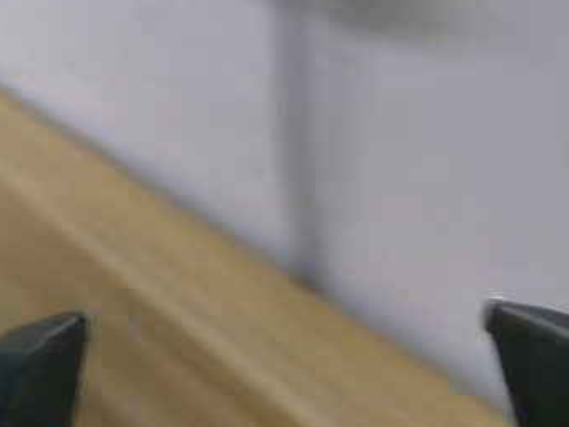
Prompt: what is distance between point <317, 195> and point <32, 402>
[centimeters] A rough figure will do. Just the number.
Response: 21

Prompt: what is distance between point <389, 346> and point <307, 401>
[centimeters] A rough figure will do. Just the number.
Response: 4

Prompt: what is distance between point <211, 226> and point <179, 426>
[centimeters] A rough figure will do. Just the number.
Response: 12

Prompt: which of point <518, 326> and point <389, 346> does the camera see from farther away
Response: point <389, 346>

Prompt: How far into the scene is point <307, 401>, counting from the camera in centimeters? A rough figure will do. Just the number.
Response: 25

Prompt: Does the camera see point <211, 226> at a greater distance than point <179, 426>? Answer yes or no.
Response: Yes

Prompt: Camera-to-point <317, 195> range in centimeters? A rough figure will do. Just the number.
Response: 28

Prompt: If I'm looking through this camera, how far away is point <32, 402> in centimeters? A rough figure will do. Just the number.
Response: 7

